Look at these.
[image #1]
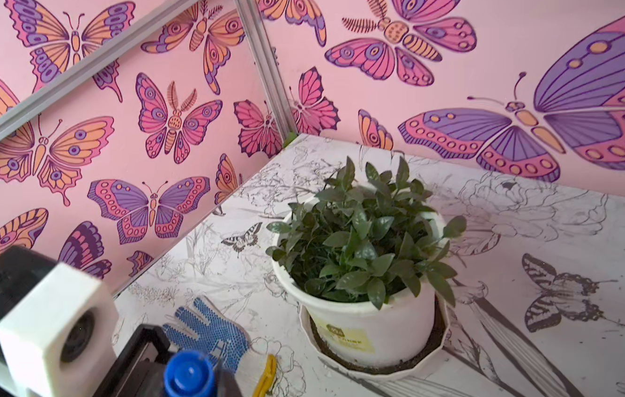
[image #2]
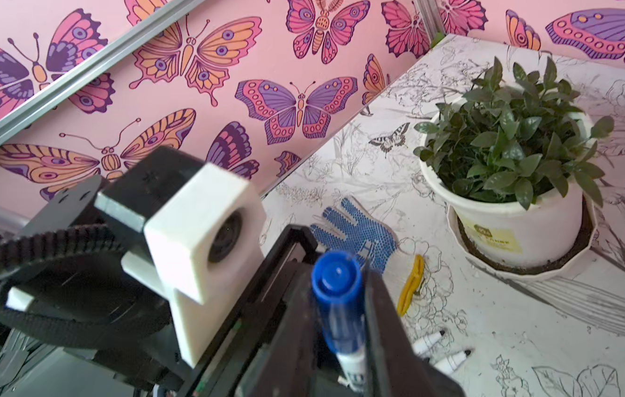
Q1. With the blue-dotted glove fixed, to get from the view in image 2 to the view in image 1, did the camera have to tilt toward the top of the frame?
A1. yes

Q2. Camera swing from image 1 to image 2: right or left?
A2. left

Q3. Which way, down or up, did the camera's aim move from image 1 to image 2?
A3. down

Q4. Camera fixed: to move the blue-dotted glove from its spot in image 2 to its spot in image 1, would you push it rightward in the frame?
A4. no

